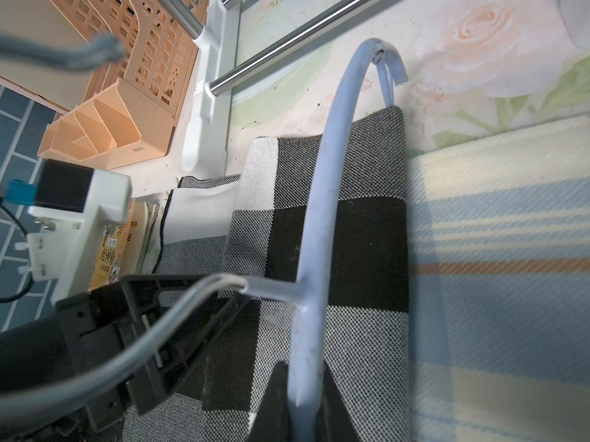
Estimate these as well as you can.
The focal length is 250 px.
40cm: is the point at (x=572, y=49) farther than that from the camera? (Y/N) N.
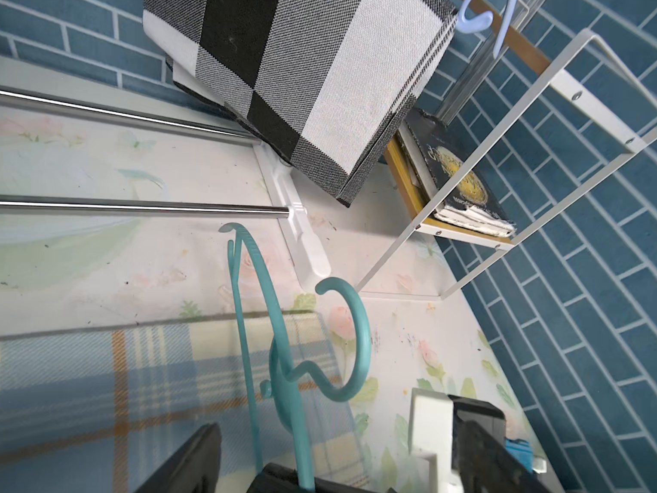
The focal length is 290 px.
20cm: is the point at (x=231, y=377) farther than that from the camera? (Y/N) Y.
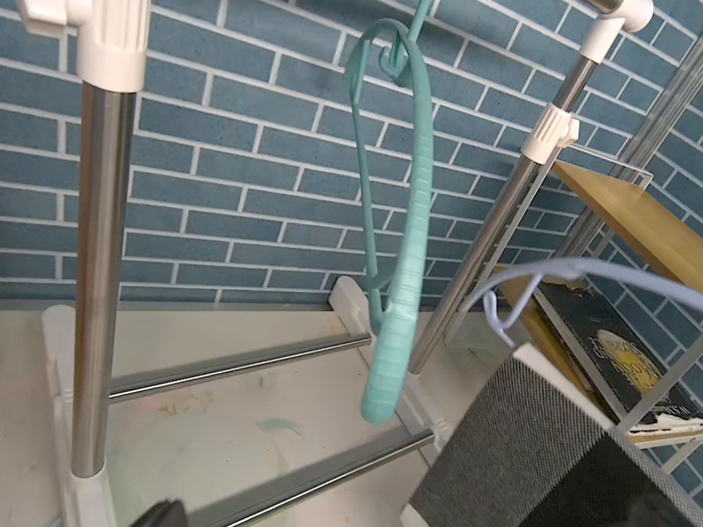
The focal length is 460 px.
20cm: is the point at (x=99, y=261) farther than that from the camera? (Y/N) Y.
